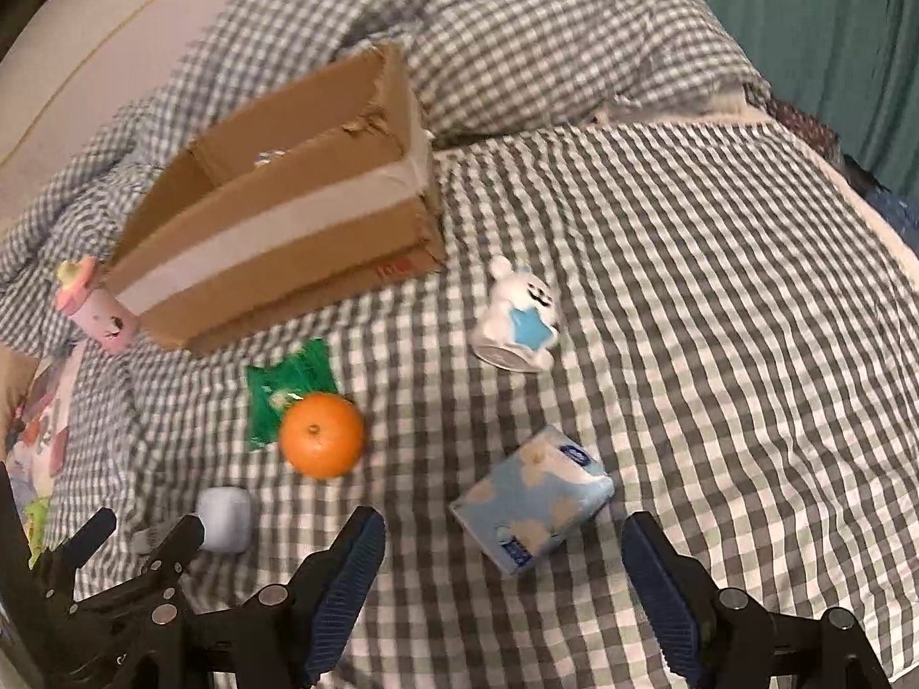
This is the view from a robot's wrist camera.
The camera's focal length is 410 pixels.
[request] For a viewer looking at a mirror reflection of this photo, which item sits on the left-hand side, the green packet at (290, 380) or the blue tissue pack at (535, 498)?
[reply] the blue tissue pack
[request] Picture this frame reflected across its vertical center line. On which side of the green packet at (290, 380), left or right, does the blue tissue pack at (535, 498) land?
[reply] left
